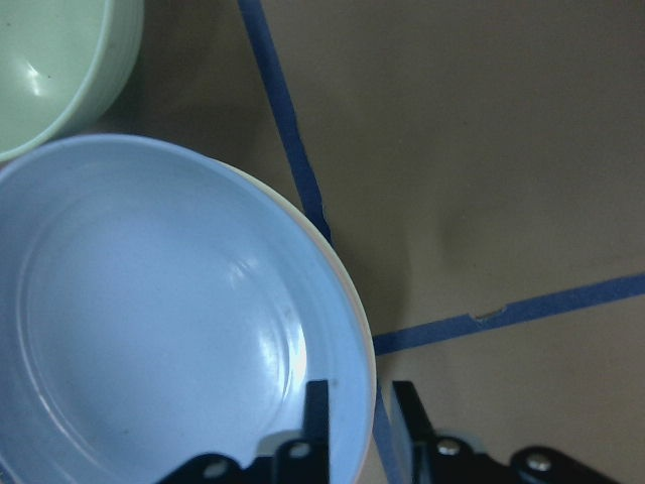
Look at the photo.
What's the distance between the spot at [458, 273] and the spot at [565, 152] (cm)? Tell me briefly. Around 6.8 cm.
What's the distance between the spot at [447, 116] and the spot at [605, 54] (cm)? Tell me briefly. Around 6.4 cm.
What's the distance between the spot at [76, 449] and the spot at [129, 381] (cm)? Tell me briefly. Around 4.5 cm.
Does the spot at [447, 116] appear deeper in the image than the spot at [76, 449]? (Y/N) N
